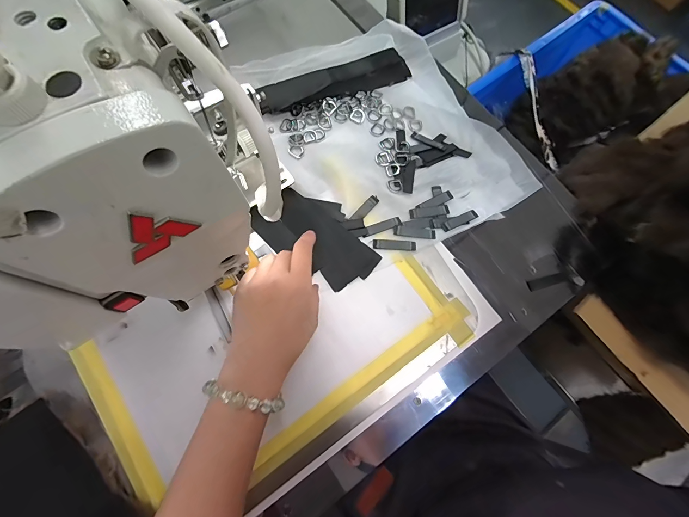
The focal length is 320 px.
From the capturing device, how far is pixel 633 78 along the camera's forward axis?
1.865 ft

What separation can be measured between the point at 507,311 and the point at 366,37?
1.342 ft

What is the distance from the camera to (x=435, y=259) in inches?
15.08

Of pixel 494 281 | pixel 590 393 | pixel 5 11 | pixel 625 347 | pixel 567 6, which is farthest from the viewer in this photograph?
pixel 567 6

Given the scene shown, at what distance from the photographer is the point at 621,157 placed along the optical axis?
1.392ft

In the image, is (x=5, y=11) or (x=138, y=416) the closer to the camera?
(x=5, y=11)

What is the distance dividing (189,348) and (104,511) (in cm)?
14.2

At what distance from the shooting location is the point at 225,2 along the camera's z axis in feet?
1.473

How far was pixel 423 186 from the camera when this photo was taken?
16.01 inches

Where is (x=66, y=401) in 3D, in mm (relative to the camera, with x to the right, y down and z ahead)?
(-272, 140, 313)

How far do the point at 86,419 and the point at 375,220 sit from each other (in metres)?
0.362

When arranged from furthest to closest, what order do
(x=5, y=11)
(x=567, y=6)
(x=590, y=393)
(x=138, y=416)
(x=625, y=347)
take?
1. (x=567, y=6)
2. (x=590, y=393)
3. (x=625, y=347)
4. (x=138, y=416)
5. (x=5, y=11)

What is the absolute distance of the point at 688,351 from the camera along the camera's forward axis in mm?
381

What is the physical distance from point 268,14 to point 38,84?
0.490 metres

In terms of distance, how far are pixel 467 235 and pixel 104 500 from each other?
44.5 centimetres

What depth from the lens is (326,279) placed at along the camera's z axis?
1.208 ft

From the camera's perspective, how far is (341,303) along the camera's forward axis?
0.363 metres

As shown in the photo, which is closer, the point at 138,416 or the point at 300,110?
the point at 138,416

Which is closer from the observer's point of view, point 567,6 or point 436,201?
point 436,201

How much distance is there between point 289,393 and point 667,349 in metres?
0.464

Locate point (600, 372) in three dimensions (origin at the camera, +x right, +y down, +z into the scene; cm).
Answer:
(50.4, 22.4, 63.1)

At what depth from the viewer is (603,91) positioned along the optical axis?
577 millimetres

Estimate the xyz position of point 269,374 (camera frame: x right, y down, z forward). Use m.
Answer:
(-0.059, 0.092, 0.252)
